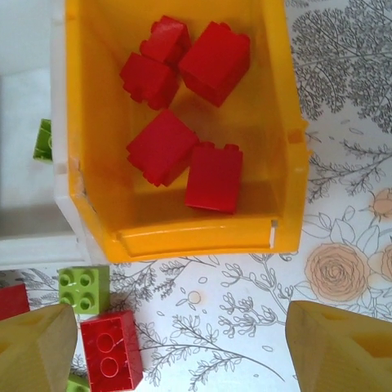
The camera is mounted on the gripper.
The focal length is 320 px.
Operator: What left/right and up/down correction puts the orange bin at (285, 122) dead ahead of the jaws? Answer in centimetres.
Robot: The move is 5.1 cm right and 3.9 cm up.
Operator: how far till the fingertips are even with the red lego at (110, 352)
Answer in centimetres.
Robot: 8.0 cm from the fingertips.
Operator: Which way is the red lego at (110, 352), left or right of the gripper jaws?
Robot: Left.
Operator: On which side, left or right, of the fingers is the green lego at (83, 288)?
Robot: Looks like left.
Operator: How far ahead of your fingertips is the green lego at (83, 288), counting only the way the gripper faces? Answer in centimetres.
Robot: 10.5 cm in the pointing direction.
